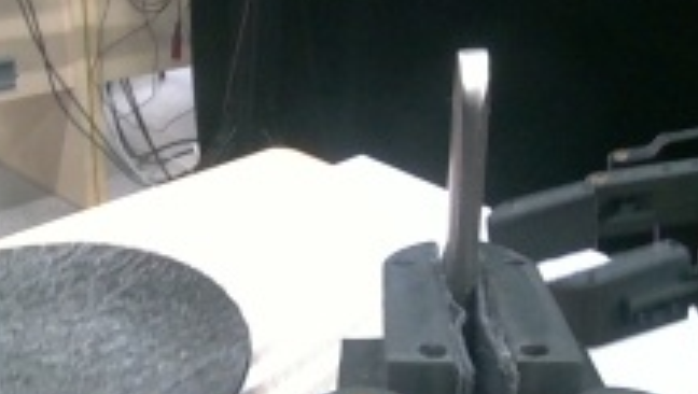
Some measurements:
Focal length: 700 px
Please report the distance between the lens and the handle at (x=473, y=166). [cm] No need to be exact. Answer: 9 cm
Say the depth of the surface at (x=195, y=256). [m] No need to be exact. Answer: 0.50 m
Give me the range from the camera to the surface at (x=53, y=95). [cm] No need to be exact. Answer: 169 cm
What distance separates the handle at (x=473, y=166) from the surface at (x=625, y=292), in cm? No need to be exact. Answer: 11 cm
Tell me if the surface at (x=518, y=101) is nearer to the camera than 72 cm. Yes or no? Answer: no
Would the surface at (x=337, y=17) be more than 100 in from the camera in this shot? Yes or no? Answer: no
